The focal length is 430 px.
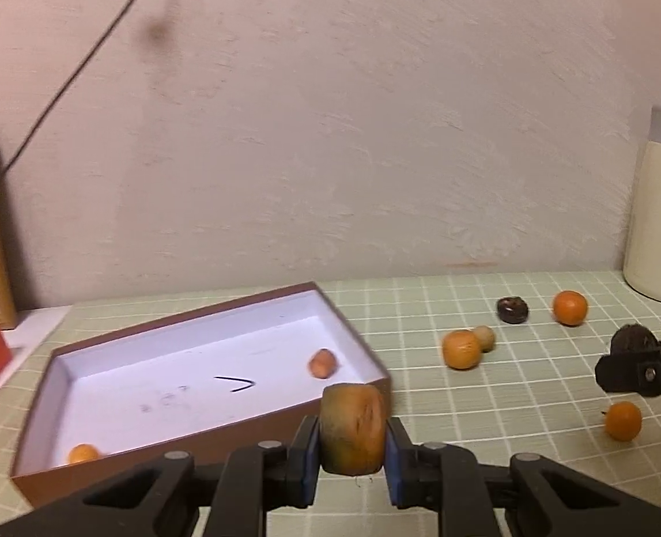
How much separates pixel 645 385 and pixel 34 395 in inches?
19.52

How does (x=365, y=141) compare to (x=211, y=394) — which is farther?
(x=365, y=141)

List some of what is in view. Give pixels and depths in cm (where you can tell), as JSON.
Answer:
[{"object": "brownish-orange fruit", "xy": [353, 428], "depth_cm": 13.0}, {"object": "black cable", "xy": [53, 102]}, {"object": "brown box", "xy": [203, 436], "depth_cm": 28.4}]

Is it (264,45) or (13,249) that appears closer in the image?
(264,45)

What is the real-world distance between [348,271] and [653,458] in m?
0.47

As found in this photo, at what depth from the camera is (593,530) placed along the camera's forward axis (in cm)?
5.2

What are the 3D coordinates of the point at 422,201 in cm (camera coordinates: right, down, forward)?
(12.6, -9.6, 58.6)

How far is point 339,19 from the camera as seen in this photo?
1.643 ft

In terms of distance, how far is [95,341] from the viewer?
441 millimetres

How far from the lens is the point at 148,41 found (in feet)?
1.70

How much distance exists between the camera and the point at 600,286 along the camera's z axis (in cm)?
52.6

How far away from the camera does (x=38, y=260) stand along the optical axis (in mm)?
656

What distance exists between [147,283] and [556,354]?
0.60 m

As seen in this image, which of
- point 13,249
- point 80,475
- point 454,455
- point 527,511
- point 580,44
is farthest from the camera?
point 13,249

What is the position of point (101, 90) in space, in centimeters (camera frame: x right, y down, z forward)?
(-34.6, -28.1, 54.6)

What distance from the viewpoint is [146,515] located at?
0.06 metres

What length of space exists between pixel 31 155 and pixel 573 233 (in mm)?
886

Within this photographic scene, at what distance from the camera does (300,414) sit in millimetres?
305
